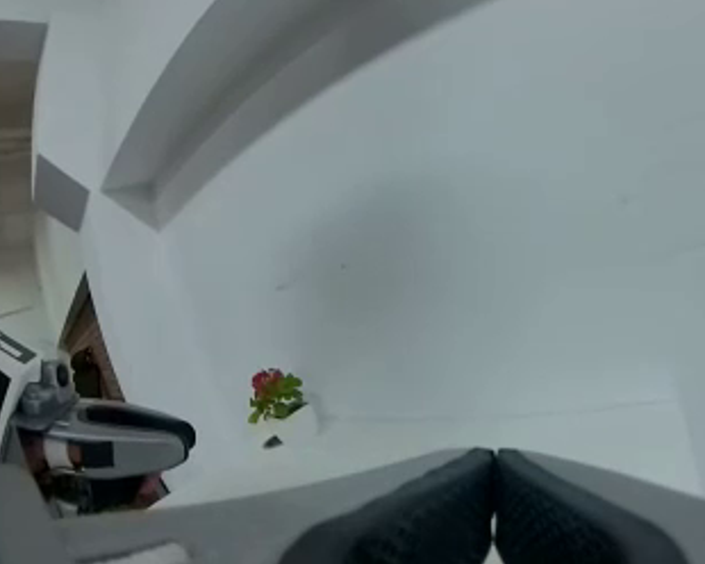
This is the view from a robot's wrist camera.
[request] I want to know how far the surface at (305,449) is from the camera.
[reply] That's 639 millimetres.
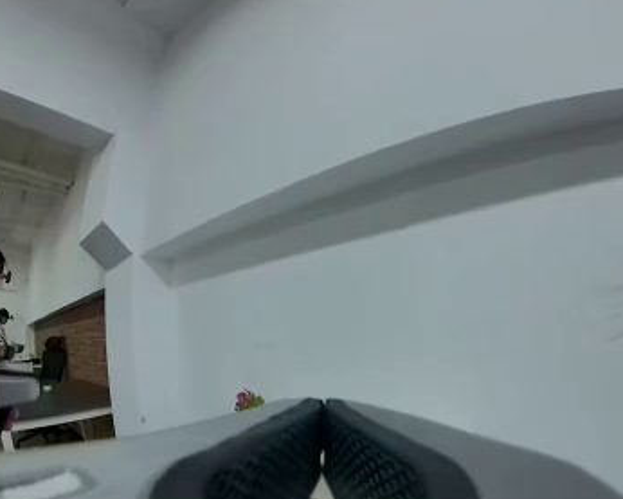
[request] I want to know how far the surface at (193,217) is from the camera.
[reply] That's 970 millimetres.
